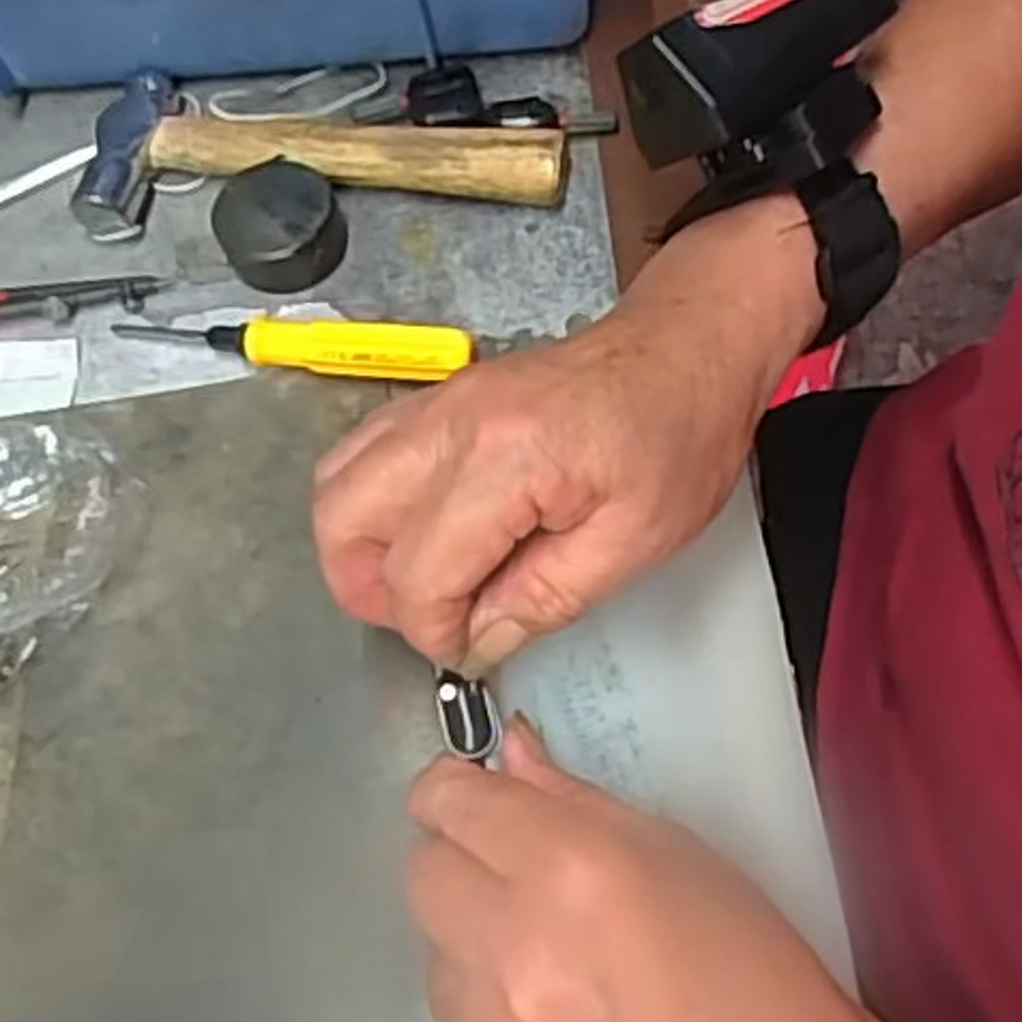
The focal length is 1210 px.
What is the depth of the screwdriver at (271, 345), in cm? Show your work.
Edge pixels: (113, 334), (476, 350)
Physical size across the line of sight ≈ 11.1 cm
Size in the image = sqrt((476 - 113)^2 + (350 - 334)^2) = 363 px
Distance from the camera = focal length * physical size / size in the image = 1210 * 11.1 / 363 = 37.0 cm
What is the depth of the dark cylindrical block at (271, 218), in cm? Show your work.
Edge pixels: (210, 225), (347, 225)
Physical size across the line of sight ≈ 4.4 cm
Size in the image = 347 - 210 = 137 px
Distance from the camera = focal length * physical size / size in the image = 1210 * 4.4 / 137 = 38.9 cm
